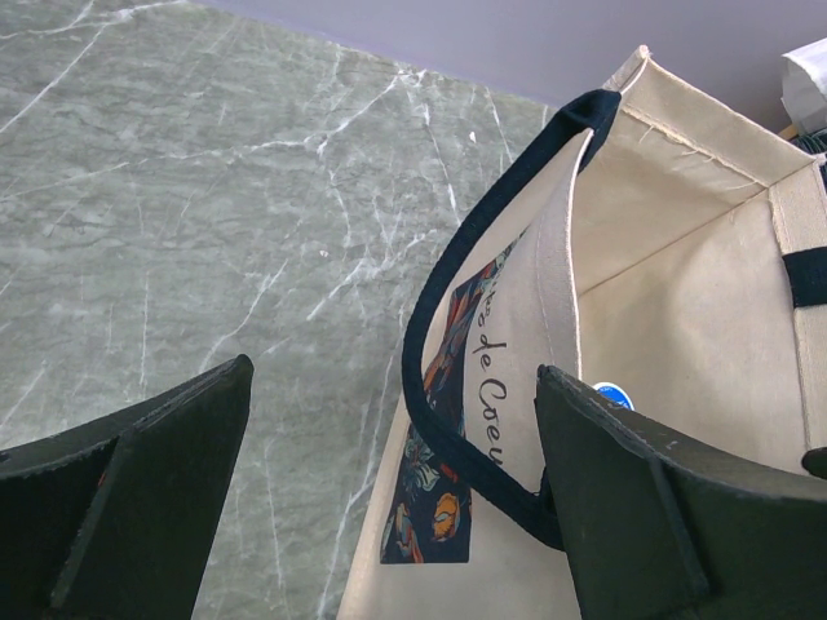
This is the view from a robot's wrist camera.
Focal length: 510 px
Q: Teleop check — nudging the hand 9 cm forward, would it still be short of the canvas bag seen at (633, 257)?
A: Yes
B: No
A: A
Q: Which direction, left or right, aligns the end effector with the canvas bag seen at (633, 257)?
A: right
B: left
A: A
